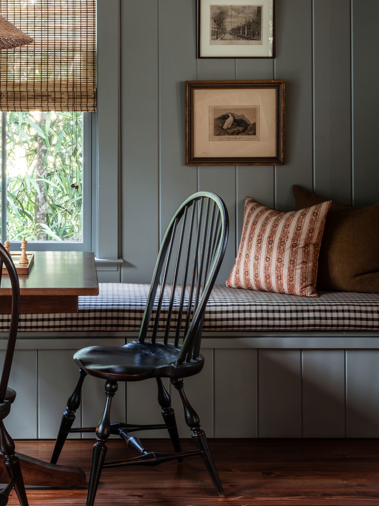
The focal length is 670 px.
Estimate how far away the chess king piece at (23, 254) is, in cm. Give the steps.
Opposite edges: (23, 237), (26, 265)
Physical span ≈ 10.0 cm
Span in the image = sqrt((26 - 23)^2 + (265 - 237)^2) = 28 px
Distance = focal length * physical span / span in the image = 670 * 10.0 / 28 = 239.3 cm
